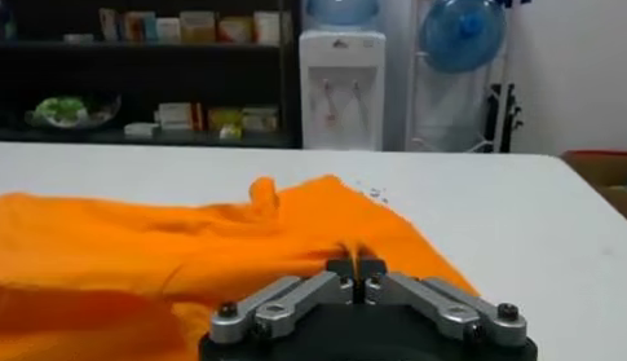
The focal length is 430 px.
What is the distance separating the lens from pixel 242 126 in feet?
6.043

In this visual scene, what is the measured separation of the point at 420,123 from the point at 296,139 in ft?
1.825

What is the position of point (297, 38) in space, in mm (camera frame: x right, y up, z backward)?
(-62, 586, -1751)

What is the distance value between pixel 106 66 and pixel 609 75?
7.155ft

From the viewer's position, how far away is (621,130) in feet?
5.882

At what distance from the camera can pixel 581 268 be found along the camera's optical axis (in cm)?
38.5

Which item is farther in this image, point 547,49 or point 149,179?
point 547,49

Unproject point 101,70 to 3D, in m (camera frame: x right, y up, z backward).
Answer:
(-0.956, 0.498, -1.957)

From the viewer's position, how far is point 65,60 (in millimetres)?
1956

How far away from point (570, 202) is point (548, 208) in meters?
0.035

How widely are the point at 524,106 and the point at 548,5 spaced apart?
41.3 cm

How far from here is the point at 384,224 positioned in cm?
43.0

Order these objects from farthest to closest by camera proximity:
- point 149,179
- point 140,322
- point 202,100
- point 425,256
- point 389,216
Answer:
point 202,100, point 149,179, point 389,216, point 425,256, point 140,322

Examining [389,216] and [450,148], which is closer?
[389,216]

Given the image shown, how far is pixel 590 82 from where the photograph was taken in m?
1.726

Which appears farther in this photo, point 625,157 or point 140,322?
point 625,157

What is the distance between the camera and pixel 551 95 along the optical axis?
5.802 ft

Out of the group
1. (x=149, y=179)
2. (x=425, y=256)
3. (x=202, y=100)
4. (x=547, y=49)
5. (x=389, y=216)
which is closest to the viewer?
(x=425, y=256)

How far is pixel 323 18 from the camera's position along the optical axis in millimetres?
1510

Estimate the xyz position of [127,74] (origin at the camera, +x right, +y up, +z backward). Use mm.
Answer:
(-837, 479, -1951)

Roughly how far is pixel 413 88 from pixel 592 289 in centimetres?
126.5

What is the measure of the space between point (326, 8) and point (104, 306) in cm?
138.1

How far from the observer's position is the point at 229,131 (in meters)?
1.754
